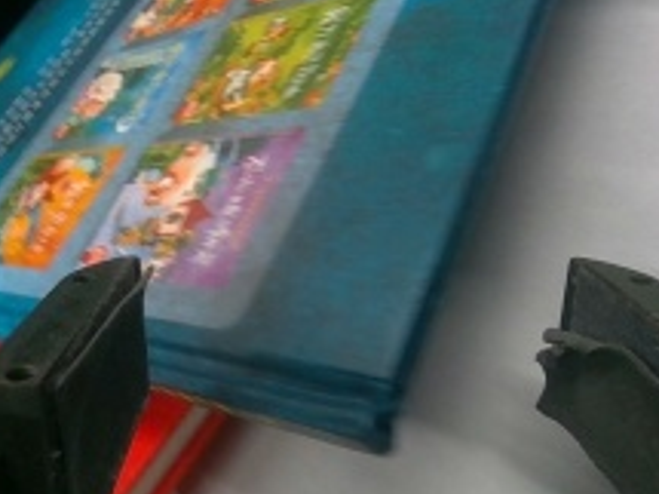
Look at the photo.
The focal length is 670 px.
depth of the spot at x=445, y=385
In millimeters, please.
about 143 mm

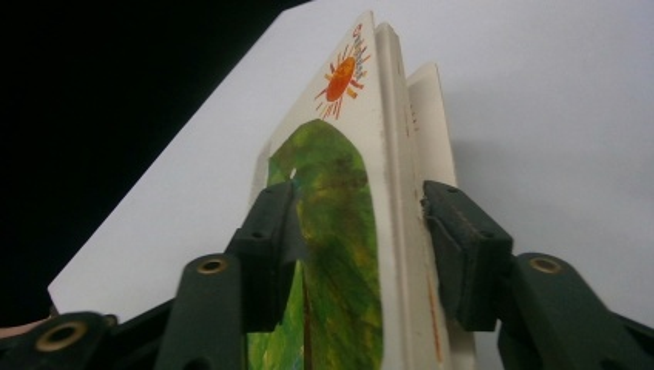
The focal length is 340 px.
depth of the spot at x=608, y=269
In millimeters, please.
about 121 mm

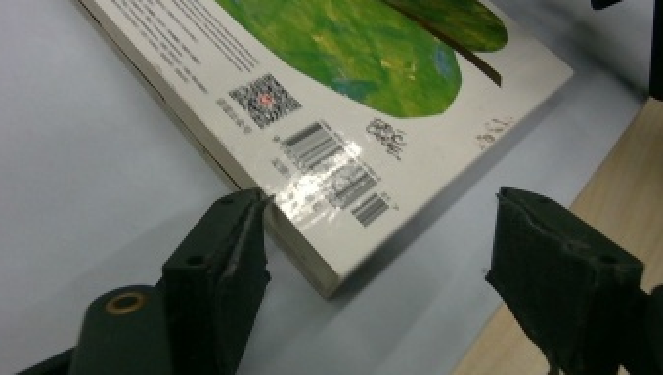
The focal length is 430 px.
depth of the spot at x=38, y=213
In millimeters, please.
about 105 mm

